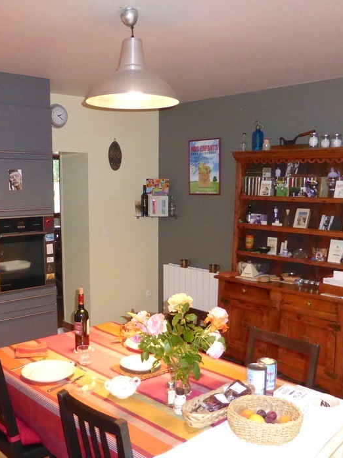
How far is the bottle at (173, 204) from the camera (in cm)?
525.0
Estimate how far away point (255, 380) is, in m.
1.968
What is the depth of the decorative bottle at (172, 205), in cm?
525.0
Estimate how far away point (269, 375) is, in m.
2.033
